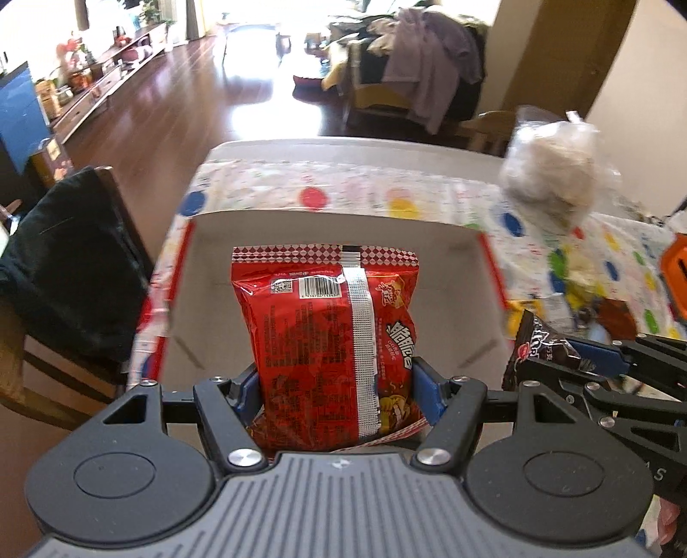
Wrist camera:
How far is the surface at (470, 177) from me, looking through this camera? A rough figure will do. 52 centimeters.
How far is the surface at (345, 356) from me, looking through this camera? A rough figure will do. 13 centimeters.
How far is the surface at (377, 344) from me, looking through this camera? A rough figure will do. 14 centimeters.
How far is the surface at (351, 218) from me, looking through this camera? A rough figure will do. 28 centimeters.
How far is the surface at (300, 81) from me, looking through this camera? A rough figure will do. 209 centimeters.
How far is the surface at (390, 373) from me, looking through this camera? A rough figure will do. 13 centimeters.
